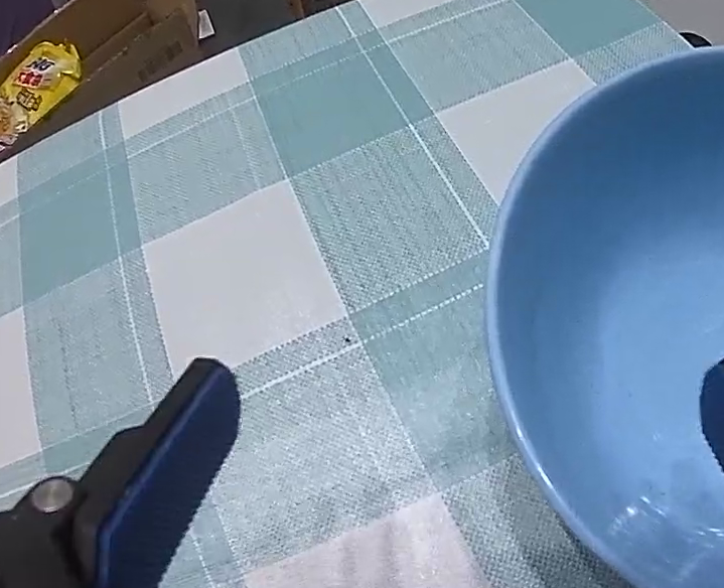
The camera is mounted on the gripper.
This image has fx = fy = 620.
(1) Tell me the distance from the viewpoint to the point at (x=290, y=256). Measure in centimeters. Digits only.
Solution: 25.7
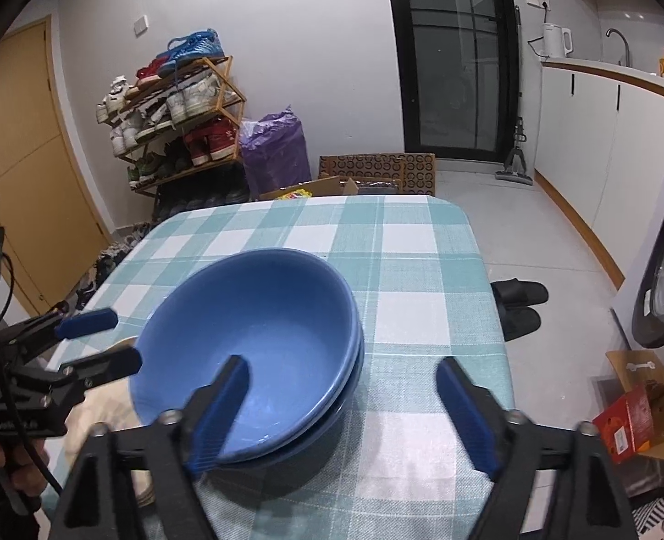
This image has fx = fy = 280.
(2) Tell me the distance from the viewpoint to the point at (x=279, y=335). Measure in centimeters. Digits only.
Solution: 24.1
